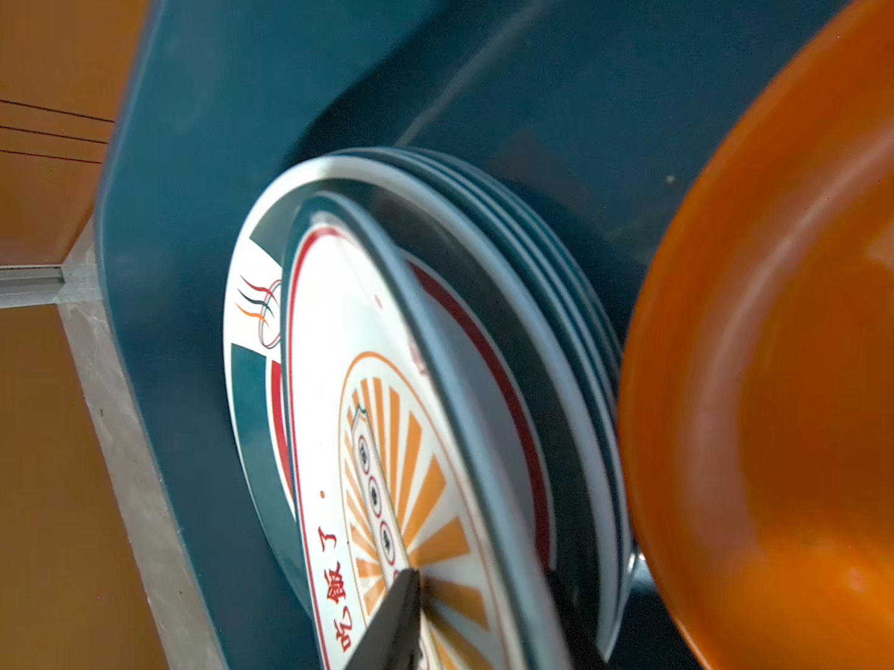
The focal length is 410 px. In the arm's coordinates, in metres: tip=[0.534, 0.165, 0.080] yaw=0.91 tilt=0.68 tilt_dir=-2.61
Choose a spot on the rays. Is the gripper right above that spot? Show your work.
Rays: at (436, 546)
Going straight down, the gripper lands at: (469, 590)
Offset right in the picture ≈ -0.001 m
Offset up in the picture ≈ 0.017 m
Picture right, in the arm's axes = (cos(yaw), sin(yaw)) = (cos(0.91), sin(0.91)) = (0.614, 0.790)
Picture up, in the arm's axes = (-sin(yaw), cos(yaw)) = (-0.790, 0.614)
Move = offset right × picture right + offset up × picture up = -0.001 × (0.614, 0.790) + 0.017 × (-0.790, 0.614) = (-0.014, 0.010) m
Target = tip + move = (0.534, 0.165) + (-0.014, 0.010) = (0.520, 0.175) m
Distance to move = √((-0.014)² + 0.010²) = 0.017 m
Lined up (within 0.02 m)? 0.017 < 0.02, so yes
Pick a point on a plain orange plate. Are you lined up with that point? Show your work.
Plain orange plate: at (886, 381)
Going straight down, the gripper lands at: (469, 590)
Offset right in the picture ≈ 0.065 m
Offset up in the picture ≈ 0.050 m
Picture right, in the arm's axes = (cos(yaw), sin(yaw)) = (cos(0.91), sin(0.91)) = (0.614, 0.790)
Picture up, in the arm's axes = (-sin(yaw), cos(yaw)) = (-0.790, 0.614)
Move = offset right × picture right + offset up × picture up = 0.065 × (0.614, 0.790) + 0.050 × (-0.790, 0.614) = (0.000, 0.082) m
Target = tip + move = (0.534, 0.165) + (0.000, 0.082) = (0.534, 0.247) m
Distance to move = √(0.000² + 0.082²) = 0.082 m
Lined up (within 0.02 m)? 0.082 ≥ 0.02, so no
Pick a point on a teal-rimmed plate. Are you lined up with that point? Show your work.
Teal-rimmed plate: at (247, 393)
Going straight down, the gripper lands at: (469, 590)
Offset right in the picture ≈ -0.137 m
Offset up in the picture ≈ 0.013 m
Picture right, in the arm's axes = (cos(yaw), sin(yaw)) = (cos(0.91), sin(0.91)) = (0.614, 0.790)
Picture up, in the arm's axes = (-sin(yaw), cos(yaw)) = (-0.790, 0.614)
Move = offset right × picture right + offset up × picture up = -0.137 × (0.614, 0.790) + 0.013 × (-0.790, 0.614) = (-0.094, -0.100) m
Target = tip + move = (0.534, 0.165) + (-0.094, -0.100) = (0.440, 0.065) m
Distance to move = √((-0.094)² + (-0.100)²) = 0.137 m
Lined up (within 0.02 m)? 0.137 ≥ 0.02, so no
